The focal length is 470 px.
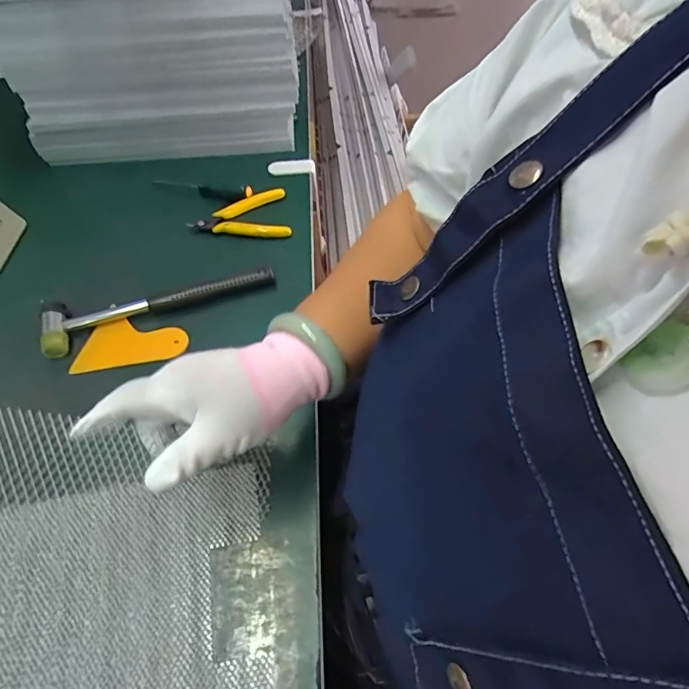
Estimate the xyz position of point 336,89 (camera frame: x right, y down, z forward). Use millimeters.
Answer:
(-18, -523, 969)

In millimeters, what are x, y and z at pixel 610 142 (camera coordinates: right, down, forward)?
(102, -77, 182)

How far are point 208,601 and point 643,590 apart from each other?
0.300 metres

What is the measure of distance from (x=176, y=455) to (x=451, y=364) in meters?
0.175

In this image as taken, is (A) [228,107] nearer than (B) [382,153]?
Yes

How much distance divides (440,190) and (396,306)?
0.085 meters

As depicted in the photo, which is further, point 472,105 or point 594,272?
point 472,105

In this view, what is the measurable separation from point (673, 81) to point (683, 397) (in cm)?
11.0

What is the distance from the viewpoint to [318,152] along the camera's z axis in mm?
895

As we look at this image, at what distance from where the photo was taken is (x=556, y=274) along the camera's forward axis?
0.175m

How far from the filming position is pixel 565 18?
208mm

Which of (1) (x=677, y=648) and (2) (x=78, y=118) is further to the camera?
(2) (x=78, y=118)

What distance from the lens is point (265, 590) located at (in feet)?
1.118

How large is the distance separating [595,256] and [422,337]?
0.095 metres

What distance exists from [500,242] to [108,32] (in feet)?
1.707

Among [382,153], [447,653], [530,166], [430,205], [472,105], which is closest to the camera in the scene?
[447,653]

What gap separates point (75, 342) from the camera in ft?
1.525

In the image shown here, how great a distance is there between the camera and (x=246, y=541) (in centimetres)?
36.1

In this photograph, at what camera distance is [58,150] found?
60.9cm

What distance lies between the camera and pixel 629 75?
180 millimetres

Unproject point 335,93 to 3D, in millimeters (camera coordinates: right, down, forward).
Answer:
(-19, -513, 964)

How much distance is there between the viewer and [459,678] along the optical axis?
177mm

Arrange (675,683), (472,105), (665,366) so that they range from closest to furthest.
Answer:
(675,683) → (665,366) → (472,105)
